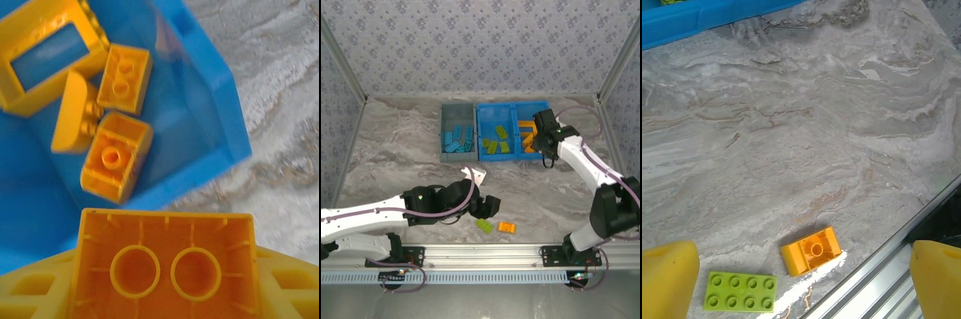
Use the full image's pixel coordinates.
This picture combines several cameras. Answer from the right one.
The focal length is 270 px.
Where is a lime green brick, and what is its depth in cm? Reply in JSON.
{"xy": [739, 292], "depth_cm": 24.1}
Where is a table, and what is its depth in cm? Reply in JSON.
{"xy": [784, 126], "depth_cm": 33.1}
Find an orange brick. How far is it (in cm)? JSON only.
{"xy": [811, 249], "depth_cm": 27.4}
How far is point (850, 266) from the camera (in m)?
0.305
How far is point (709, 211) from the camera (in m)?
0.271
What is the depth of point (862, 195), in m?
0.339
